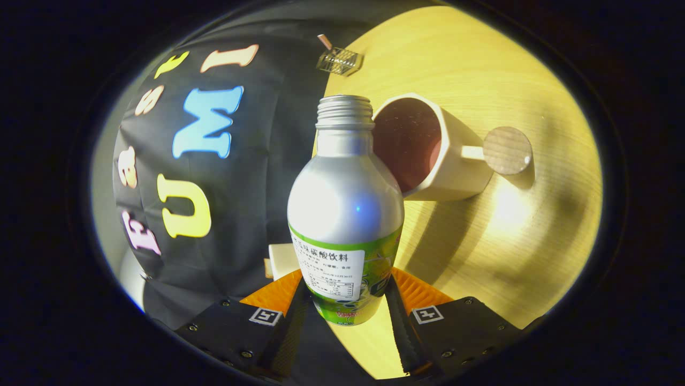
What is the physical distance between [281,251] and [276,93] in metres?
0.679

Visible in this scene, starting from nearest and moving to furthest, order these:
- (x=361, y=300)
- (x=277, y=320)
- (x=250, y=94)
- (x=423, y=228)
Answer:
1. (x=277, y=320)
2. (x=361, y=300)
3. (x=423, y=228)
4. (x=250, y=94)

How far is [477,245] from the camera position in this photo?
14.2 centimetres

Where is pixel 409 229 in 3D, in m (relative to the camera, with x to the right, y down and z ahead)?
(0.083, 0.046, 0.226)

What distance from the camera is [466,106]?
0.139 m

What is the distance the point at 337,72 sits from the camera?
1.250 ft

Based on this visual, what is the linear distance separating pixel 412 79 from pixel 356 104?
0.237 m

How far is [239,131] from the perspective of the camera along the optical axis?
0.537 m

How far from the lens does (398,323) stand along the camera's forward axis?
0.231 feet

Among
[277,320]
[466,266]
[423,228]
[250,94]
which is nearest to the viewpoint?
[277,320]

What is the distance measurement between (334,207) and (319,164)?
0.026m

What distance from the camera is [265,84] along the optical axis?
0.504 metres

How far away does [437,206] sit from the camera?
0.187 metres

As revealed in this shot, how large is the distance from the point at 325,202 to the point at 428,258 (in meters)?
0.186

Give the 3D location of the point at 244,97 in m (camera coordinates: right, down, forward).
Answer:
(-0.415, -0.471, 0.491)

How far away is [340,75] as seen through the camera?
1.451 feet

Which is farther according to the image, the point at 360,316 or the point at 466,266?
the point at 466,266

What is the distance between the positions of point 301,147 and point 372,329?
724 millimetres

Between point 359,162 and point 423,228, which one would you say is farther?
point 423,228

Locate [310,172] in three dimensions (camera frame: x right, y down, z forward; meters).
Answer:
(-0.018, -0.015, 0.081)

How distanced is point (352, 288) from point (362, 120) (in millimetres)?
104

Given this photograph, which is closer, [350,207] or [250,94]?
[350,207]

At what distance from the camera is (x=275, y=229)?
715 millimetres
